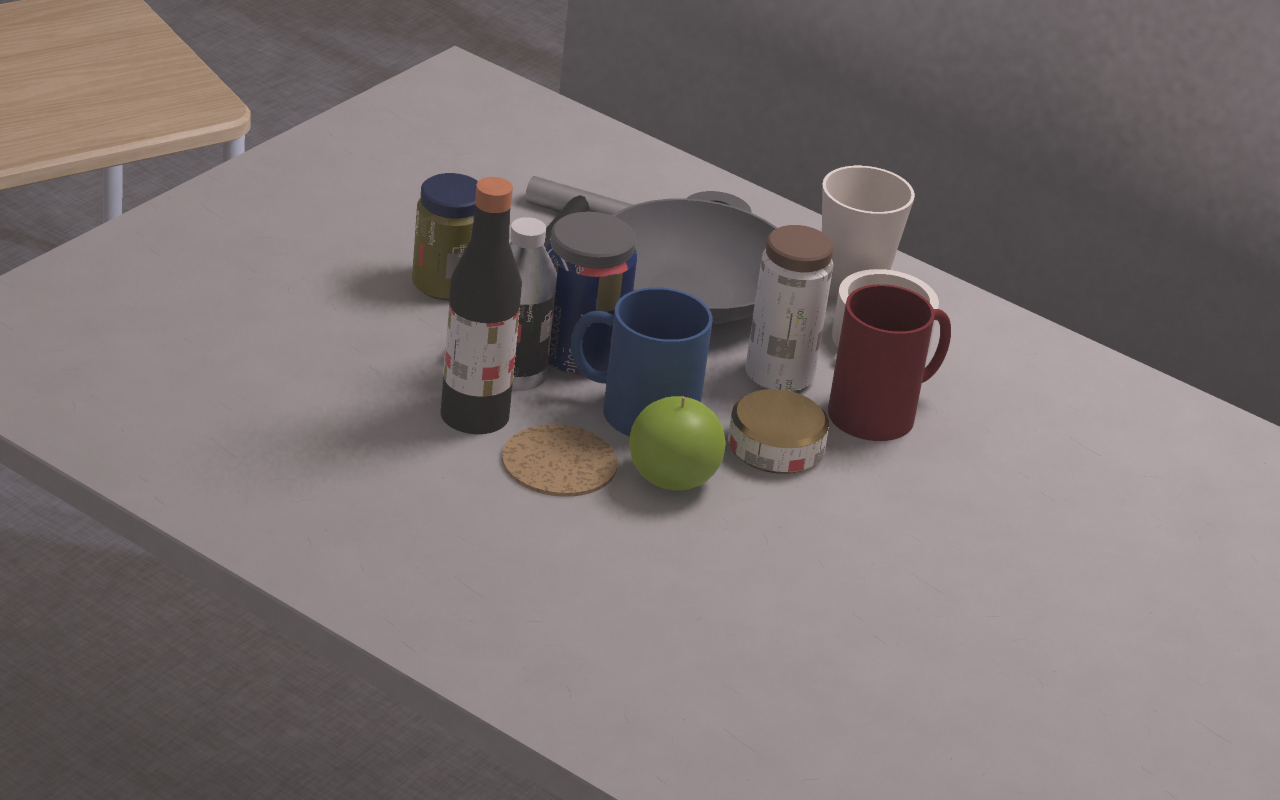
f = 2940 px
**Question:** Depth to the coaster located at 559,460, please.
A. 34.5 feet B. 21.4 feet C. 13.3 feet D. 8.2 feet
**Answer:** D

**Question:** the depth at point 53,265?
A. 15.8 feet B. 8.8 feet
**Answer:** B

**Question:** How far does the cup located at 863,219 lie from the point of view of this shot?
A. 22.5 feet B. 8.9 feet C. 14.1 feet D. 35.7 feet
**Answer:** B

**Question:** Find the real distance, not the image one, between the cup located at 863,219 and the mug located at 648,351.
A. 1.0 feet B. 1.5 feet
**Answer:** A

